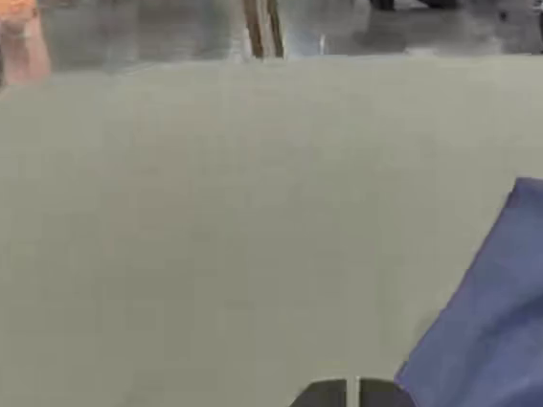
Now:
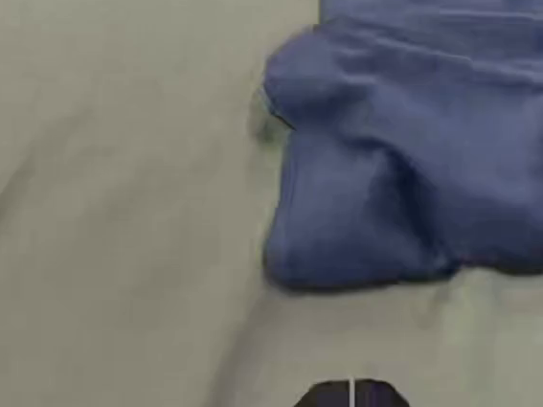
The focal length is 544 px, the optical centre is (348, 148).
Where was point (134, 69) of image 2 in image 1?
[210, 332]
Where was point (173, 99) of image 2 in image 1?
[244, 368]
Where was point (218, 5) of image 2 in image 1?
[279, 276]
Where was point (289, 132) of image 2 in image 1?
out of view
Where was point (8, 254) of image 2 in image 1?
out of view
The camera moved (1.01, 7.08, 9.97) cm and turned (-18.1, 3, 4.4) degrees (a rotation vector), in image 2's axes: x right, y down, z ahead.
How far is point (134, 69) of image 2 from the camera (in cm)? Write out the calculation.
Match in image 1: (210, 332)
Lens distortion: too large to triangulate
Estimated depth ≈ 32.1 cm
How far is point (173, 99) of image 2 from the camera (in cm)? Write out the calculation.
Match in image 1: (244, 368)
Lens distortion: too large to triangulate
Estimated depth ≈ 29.2 cm
